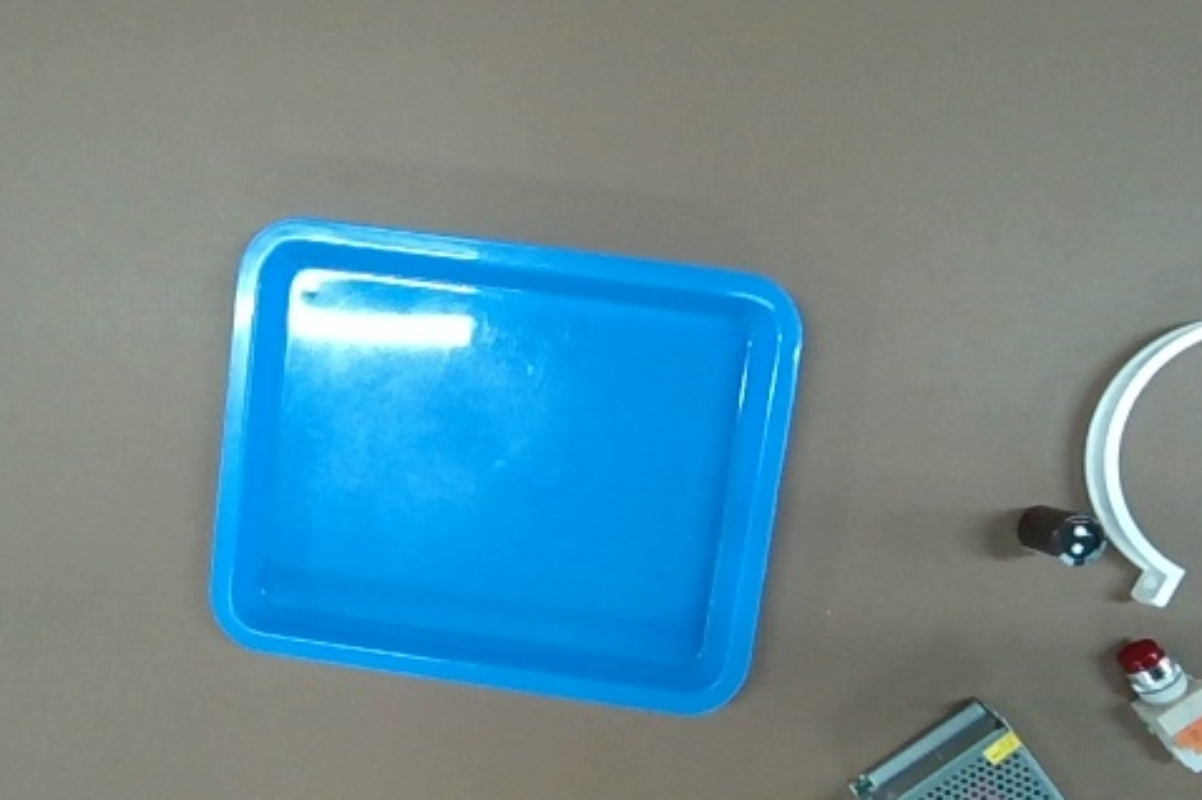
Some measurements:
1. Can you estimate how wide the blue tray at 501,461 actually is, in cm?
33.4 centimeters
2. What depth does the camera see the white clip at 1155,587 at, in cm?
57.8 centimeters
3. Compute the depth of the blue tray at 501,461 in camera coordinates. I need it in cm.
60.8 centimeters
